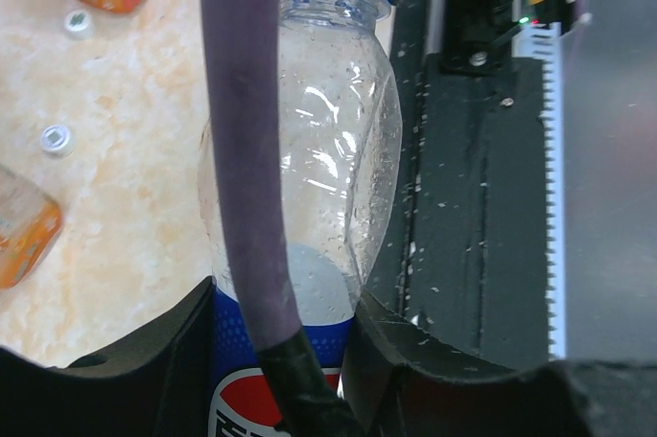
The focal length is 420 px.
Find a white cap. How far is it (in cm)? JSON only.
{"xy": [56, 138], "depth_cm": 39.8}
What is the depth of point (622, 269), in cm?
34.5
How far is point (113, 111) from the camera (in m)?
0.416
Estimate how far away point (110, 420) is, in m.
0.058
